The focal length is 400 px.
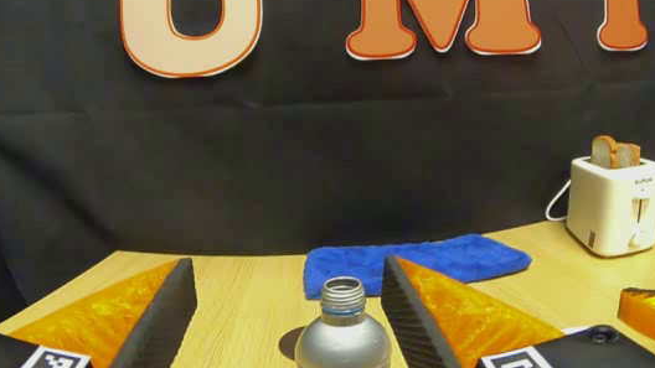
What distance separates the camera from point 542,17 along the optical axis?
1.948 feet

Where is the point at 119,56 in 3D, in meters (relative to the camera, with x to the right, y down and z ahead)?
(-0.347, -0.230, 0.563)

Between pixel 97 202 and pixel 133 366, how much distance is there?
0.66 metres

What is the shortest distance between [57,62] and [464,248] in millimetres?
783

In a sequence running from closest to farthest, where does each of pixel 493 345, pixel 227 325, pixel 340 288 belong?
pixel 493 345
pixel 340 288
pixel 227 325

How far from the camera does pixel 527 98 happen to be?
64.2 centimetres

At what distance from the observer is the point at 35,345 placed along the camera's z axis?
78 millimetres

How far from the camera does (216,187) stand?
0.65 metres

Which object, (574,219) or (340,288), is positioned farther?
(574,219)

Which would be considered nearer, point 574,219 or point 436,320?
point 436,320

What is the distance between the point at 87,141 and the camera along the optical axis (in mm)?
602

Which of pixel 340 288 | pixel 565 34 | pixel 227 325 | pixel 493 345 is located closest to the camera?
pixel 493 345

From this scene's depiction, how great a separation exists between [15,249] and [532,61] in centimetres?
110.4

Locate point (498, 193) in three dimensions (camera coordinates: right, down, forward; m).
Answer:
(0.317, 0.034, 0.696)

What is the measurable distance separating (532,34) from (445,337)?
68.8 cm

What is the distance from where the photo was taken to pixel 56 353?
77 millimetres

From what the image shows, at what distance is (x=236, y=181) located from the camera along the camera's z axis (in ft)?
2.13

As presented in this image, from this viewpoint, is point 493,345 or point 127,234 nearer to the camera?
point 493,345

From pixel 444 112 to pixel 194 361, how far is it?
0.55 metres

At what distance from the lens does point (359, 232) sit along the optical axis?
27.07 inches

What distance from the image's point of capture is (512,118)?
0.65m

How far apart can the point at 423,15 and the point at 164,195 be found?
555 mm

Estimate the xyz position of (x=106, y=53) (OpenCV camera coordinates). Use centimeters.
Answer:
(-37.4, -23.5, 55.9)
